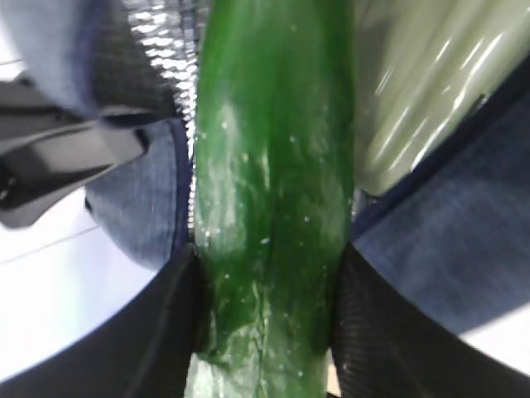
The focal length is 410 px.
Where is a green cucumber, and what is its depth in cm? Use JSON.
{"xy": [273, 166], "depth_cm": 9.0}
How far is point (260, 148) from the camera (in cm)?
8.9
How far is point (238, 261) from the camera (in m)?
0.10
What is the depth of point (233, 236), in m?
0.10
